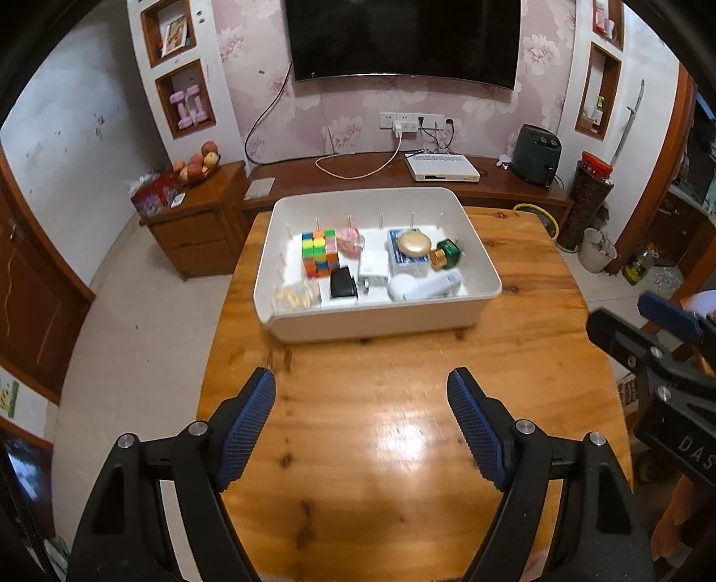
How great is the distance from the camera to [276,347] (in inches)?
14.37

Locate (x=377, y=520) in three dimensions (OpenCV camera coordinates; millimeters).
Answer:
(21, 243, 231)

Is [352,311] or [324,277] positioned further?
[324,277]

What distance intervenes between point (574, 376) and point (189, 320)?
4.746 feet

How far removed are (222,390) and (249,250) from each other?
0.269 m

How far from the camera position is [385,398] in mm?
319

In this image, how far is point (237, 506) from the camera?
23.7 centimetres

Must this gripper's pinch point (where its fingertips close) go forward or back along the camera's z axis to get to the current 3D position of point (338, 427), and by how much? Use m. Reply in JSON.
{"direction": "forward", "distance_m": 0.169}

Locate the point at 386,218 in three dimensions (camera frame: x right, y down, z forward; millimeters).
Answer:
(50, -147, 479)

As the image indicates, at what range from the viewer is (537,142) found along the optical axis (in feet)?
3.132

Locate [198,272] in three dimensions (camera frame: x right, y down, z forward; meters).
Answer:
(-0.856, -0.145, 1.291)

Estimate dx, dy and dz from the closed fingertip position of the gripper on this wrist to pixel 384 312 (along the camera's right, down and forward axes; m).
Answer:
(0.029, -0.020, 0.179)

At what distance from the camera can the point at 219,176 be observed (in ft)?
3.546

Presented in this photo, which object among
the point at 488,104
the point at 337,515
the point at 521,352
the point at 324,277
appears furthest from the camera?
the point at 488,104

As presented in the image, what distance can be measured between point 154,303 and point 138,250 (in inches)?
27.82

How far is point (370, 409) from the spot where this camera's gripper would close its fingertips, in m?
0.205

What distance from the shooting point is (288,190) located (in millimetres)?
1121

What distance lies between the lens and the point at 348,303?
389 millimetres

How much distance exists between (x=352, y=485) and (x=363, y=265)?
30.1cm

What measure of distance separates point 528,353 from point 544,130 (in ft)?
4.492

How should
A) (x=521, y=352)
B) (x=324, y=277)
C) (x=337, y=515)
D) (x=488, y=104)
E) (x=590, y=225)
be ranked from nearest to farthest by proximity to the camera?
(x=337, y=515) → (x=521, y=352) → (x=324, y=277) → (x=488, y=104) → (x=590, y=225)

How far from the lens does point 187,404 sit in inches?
36.55

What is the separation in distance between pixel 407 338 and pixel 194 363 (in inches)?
41.92

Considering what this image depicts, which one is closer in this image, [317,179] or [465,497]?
[465,497]

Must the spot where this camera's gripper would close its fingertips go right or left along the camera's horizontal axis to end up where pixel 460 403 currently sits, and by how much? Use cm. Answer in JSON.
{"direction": "right", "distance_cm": 3.9}

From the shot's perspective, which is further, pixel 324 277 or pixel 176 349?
pixel 176 349

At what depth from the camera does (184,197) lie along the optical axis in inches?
39.21
